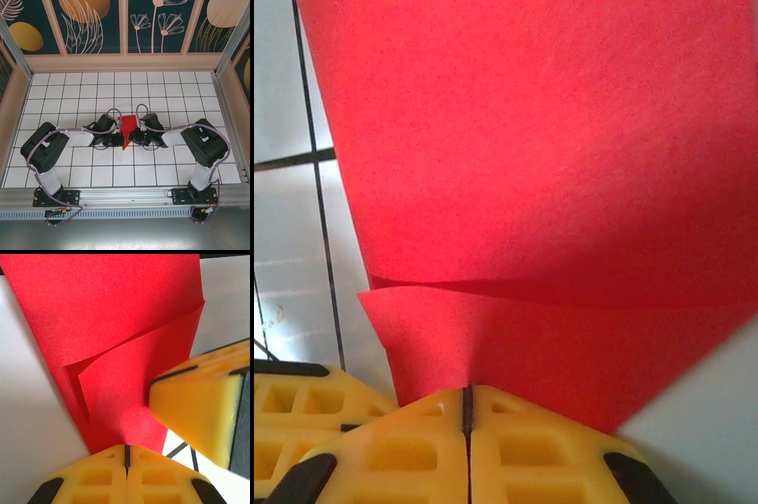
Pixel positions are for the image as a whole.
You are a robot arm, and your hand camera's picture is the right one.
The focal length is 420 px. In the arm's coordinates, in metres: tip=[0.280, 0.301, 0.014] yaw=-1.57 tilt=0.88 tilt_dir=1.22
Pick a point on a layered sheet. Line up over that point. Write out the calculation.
Layered sheet: at (565, 179)
Spot straight below the gripper: (478, 405)
Offset right in the image: about 0.023 m
Offset up in the image: about 0.050 m
Image right, in the arm's axes = (cos(yaw), sin(yaw)) = (cos(-1.57), sin(-1.57)) = (0.001, -1.000)
Image up, in the arm's axes = (-sin(yaw), cos(yaw)) = (1.000, 0.001)
Move = offset right * image right + offset up * image up = 0.023 * (0.001, -1.000) + 0.050 * (1.000, 0.001) = (0.050, -0.023) m
Goal = tip + move = (0.280, 0.301) + (0.050, -0.023) = (0.330, 0.278) m
Distance to move = sqrt(0.050^2 + (-0.023)^2) = 0.055 m
Lined up to begin with (within 0.02 m)? 0.055 >= 0.02, so no
